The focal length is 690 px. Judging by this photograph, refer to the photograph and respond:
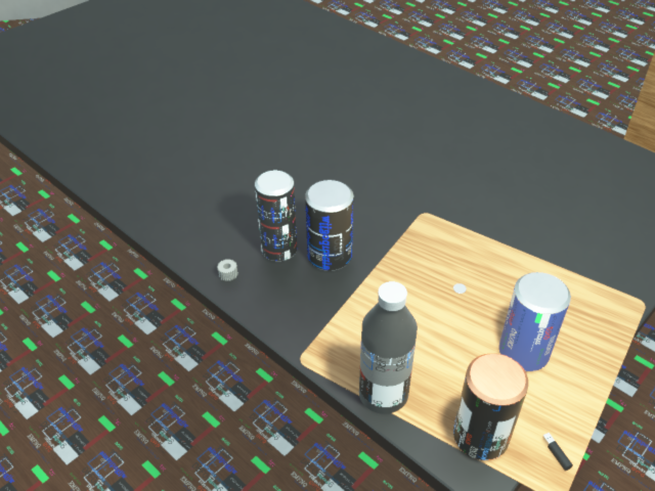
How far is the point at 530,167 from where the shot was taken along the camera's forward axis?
3.880 feet

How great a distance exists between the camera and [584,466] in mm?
1768

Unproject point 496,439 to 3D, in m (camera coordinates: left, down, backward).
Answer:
(-0.186, 0.213, -0.753)

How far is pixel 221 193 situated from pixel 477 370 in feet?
1.859

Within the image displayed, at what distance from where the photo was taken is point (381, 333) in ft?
2.435

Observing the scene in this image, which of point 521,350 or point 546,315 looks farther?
point 521,350

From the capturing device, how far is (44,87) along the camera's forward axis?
137.0 centimetres

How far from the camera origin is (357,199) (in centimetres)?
112.3

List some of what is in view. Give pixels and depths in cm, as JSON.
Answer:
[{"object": "gear", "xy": [227, 270], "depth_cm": 98.8}, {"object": "bottle", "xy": [387, 351], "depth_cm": 74.9}, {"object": "can", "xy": [329, 224], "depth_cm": 94.0}]

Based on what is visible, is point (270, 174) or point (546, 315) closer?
point (546, 315)

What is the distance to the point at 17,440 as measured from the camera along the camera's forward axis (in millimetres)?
1846

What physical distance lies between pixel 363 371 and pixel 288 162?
502mm

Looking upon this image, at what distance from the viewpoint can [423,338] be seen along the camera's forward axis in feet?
3.009

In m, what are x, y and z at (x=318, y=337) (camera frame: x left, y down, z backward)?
(0.011, 0.122, -0.920)

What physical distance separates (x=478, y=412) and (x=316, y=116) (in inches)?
28.72

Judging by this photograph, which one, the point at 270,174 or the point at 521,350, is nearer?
the point at 521,350

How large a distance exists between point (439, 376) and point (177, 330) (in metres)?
1.371

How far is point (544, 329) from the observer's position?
81.3 centimetres
